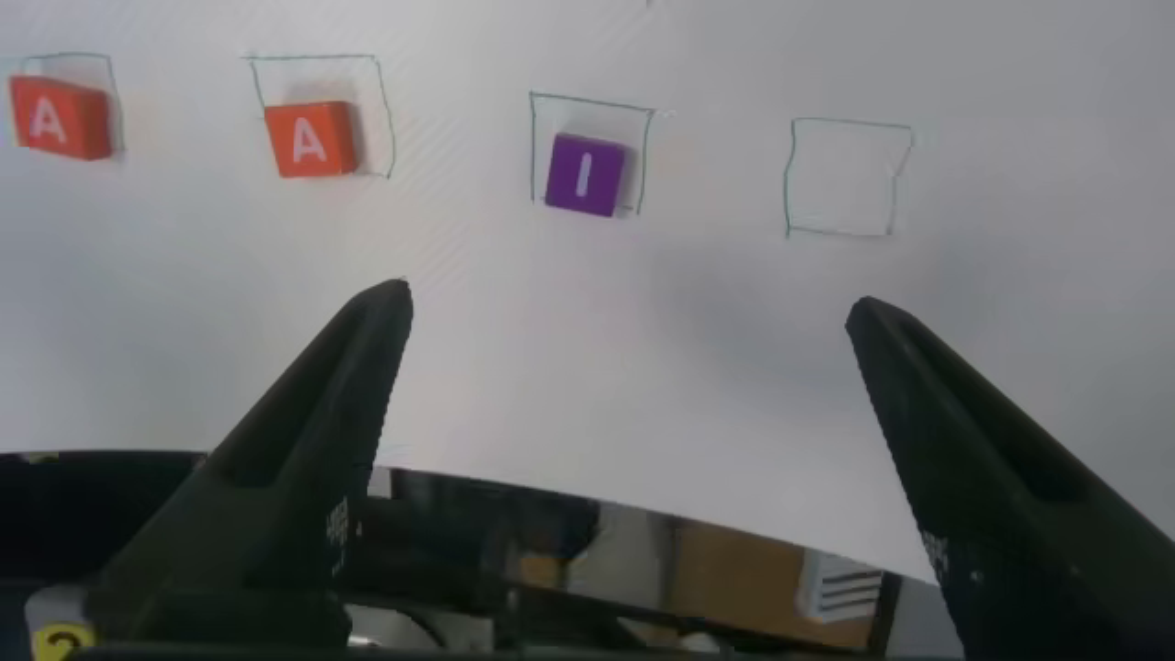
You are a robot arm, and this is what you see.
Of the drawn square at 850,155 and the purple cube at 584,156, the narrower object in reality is the purple cube.
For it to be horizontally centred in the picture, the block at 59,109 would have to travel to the right.
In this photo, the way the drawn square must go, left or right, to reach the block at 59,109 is left.
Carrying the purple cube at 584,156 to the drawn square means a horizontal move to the right in the frame.
